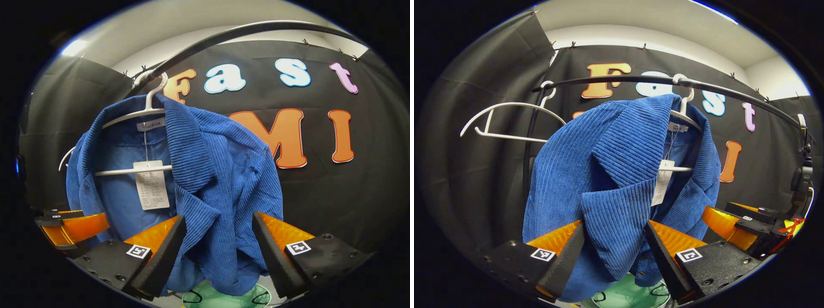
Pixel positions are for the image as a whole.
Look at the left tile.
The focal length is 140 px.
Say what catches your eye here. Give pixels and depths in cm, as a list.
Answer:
- jacket [197, 188]: 17.7 cm

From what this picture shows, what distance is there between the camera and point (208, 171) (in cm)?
17.9

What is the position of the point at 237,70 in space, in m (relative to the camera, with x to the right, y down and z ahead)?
(0.177, -0.543, 0.636)

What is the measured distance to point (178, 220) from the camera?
12.7 centimetres

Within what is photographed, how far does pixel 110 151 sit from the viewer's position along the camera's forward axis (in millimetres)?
201

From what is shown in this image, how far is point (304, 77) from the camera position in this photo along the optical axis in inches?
19.26

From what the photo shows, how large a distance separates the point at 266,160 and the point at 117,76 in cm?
109.0

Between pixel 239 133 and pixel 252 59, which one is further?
pixel 252 59

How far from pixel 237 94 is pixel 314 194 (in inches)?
27.91

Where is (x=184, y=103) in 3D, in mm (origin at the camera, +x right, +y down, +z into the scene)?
(-120, -326, 729)

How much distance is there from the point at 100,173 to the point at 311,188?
0.782 meters

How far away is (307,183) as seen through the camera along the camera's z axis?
511 millimetres

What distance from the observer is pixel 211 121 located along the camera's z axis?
207 millimetres

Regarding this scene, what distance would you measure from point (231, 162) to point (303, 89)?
679mm

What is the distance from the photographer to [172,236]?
3.69 inches

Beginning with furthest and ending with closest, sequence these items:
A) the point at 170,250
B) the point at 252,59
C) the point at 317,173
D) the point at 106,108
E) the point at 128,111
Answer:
1. the point at 252,59
2. the point at 317,173
3. the point at 128,111
4. the point at 106,108
5. the point at 170,250

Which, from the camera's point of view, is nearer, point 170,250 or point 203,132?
point 170,250

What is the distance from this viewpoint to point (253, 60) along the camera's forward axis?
60.0 cm
